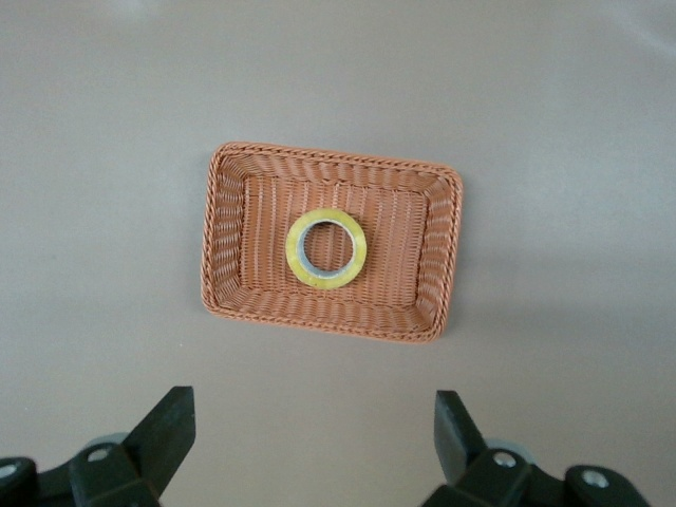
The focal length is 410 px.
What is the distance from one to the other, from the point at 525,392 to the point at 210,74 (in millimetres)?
673

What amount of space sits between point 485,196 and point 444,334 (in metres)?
0.213

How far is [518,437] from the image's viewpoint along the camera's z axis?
0.627m

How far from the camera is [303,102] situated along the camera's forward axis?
1.962ft

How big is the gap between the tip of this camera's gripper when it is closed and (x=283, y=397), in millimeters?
512

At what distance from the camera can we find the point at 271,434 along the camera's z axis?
65.1cm

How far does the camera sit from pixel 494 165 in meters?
0.590

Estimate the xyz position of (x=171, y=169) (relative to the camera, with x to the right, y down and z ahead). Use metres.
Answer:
(-0.258, -0.135, 0.619)

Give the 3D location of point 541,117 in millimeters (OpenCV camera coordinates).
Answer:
(285, -200, 580)

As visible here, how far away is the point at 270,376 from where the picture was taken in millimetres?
643

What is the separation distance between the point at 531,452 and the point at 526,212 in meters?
0.369

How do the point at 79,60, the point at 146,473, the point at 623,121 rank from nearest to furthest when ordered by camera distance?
the point at 146,473
the point at 623,121
the point at 79,60

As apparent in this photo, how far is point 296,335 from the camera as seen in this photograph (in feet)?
2.081

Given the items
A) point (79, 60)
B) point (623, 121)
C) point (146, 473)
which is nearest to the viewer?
point (146, 473)

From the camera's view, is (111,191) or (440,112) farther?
(111,191)

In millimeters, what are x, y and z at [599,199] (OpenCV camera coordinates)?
(373, -85, 587)

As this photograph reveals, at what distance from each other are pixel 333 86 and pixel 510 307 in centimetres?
41.9

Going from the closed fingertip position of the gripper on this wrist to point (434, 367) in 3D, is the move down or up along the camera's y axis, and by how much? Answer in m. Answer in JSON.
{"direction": "down", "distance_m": 0.104}

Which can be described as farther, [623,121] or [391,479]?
[391,479]

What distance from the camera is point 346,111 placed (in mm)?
596

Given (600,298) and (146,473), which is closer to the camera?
(146,473)

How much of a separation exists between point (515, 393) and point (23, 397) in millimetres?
793

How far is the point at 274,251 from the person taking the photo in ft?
2.045

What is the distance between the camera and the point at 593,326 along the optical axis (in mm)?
605

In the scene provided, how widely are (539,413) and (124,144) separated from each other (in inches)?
29.77

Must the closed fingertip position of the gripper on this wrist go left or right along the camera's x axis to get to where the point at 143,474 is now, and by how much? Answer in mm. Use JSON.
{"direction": "left", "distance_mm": 46}

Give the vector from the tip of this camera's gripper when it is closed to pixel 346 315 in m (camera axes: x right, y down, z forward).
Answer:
(0.018, 0.021, 0.430)
